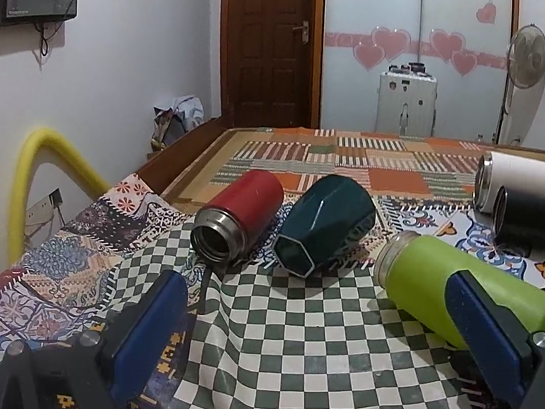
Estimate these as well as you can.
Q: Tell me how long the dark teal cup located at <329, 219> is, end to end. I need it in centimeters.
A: 10 cm
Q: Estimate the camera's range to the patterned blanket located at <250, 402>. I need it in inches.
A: 6 in
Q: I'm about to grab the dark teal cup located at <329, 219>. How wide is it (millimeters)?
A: 64 mm
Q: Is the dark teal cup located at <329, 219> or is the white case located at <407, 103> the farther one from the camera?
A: the white case
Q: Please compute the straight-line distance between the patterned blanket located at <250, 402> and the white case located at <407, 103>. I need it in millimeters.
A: 1864 mm
